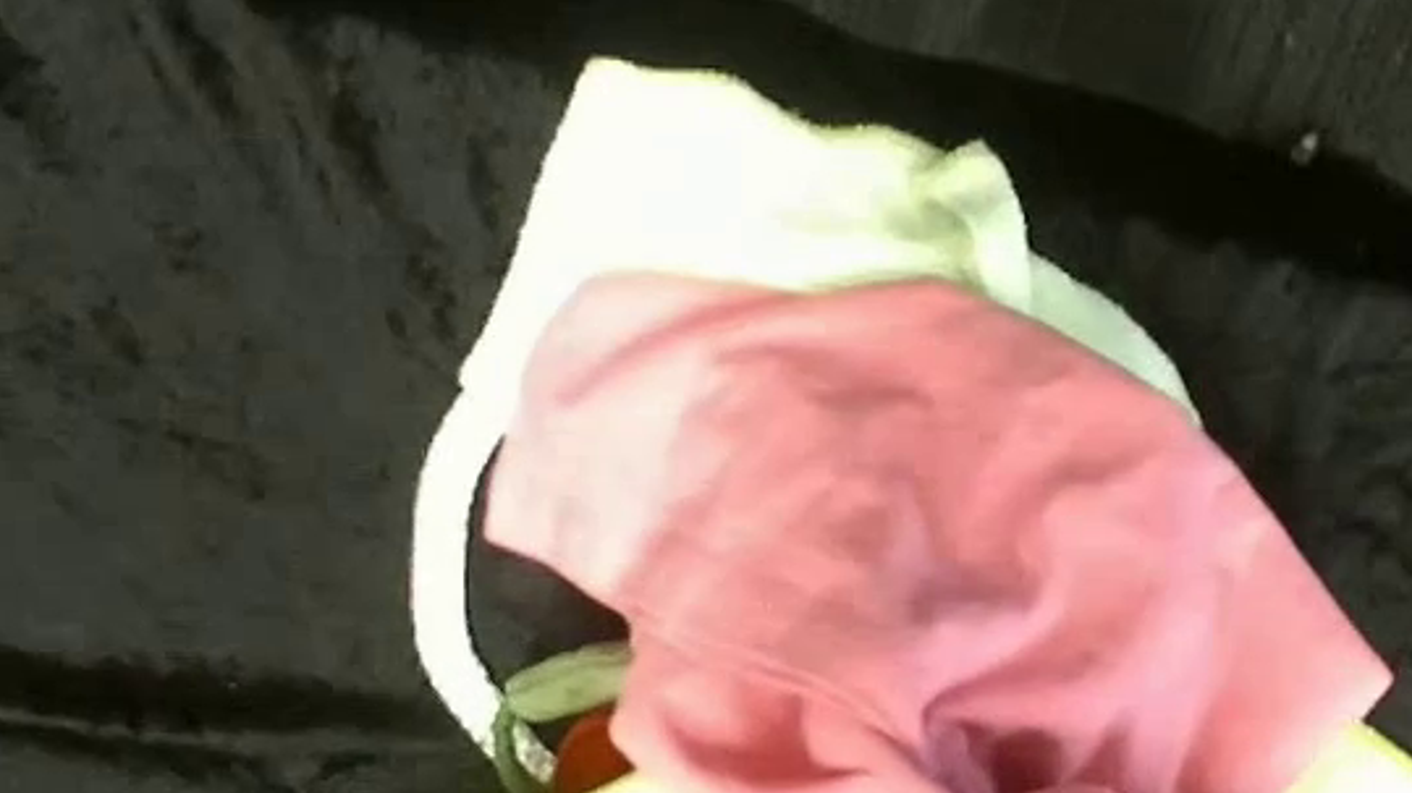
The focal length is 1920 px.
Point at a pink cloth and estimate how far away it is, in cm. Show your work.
Position in the image: (1004, 655)
Edge pixels: (617, 715), (1369, 651)
Apparent size = √((1369 − 617)² + (715 − 651)²) = 755 px
Physical size ≈ 17.0 cm
Distance = focal length × physical size / apparent size = 1920 × 17.0 / 755 = 43.2 cm
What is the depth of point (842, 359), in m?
0.434
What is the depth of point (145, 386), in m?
0.502
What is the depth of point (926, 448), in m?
0.421
